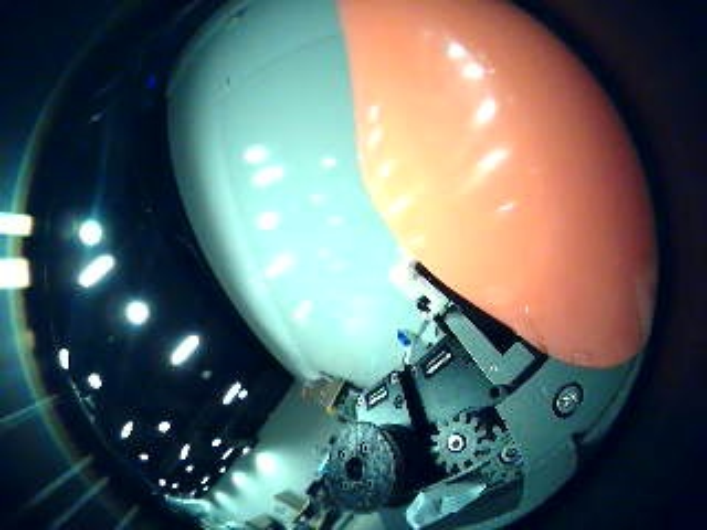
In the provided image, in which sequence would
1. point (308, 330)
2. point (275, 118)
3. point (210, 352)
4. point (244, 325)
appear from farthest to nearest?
point (244, 325), point (210, 352), point (308, 330), point (275, 118)

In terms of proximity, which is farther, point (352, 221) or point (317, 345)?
point (317, 345)

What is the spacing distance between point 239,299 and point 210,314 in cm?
92.8

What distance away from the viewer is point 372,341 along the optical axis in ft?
3.696

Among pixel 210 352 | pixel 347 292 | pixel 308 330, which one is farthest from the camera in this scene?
pixel 210 352

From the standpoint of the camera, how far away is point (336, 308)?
1.089 m

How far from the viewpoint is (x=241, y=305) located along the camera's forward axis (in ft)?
9.327

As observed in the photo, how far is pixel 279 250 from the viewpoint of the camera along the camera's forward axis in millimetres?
1042

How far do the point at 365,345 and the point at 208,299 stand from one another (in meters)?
3.334

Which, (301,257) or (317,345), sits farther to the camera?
(317,345)

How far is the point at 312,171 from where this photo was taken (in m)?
0.647

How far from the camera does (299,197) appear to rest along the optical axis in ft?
2.464

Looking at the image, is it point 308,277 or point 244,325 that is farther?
point 244,325

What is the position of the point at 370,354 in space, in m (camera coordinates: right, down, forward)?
(0.139, 0.755, 1.254)

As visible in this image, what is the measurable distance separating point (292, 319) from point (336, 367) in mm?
878

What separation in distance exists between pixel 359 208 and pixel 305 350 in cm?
197.9

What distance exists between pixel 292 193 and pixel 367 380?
2007 mm

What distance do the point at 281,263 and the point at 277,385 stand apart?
5.872 m

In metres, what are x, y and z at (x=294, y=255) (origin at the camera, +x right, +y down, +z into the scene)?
(-0.355, -0.043, 0.991)

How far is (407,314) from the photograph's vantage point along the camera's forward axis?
2.765 feet

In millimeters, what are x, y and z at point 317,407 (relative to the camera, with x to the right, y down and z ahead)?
(-1220, 4941, 4440)

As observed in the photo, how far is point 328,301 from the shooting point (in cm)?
109.0

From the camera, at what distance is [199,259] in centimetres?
242.5
